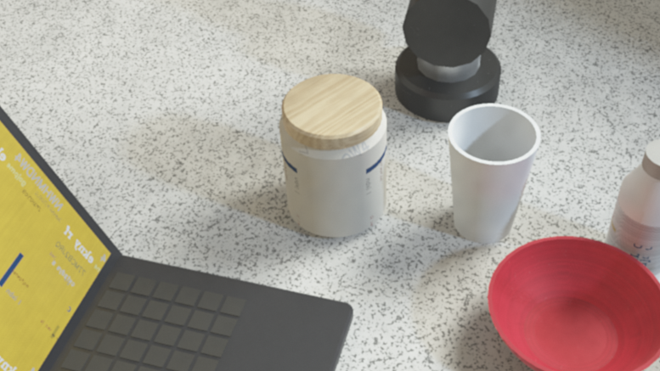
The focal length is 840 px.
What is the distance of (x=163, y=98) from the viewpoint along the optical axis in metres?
0.85

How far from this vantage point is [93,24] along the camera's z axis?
37.56 inches

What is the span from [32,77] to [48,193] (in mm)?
298

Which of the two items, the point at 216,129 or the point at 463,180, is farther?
the point at 216,129

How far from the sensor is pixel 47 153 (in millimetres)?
804

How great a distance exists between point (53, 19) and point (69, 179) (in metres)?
0.27

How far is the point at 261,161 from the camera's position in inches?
30.79

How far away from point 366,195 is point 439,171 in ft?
0.36

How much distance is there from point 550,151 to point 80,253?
16.68 inches

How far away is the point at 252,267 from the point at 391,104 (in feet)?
0.78

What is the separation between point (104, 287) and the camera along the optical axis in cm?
67.0

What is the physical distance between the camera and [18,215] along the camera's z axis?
1.995 feet

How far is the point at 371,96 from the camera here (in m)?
0.66

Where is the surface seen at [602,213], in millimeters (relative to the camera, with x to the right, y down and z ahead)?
(234, 24, 717)

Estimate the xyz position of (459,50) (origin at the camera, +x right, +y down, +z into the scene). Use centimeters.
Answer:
(11.6, -12.1, 75.3)

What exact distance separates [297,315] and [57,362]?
0.18 metres

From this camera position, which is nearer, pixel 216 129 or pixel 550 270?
pixel 550 270

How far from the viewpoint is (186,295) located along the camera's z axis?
0.66 metres

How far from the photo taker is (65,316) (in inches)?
25.02

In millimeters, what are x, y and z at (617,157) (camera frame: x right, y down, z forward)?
(262, -26, 765)
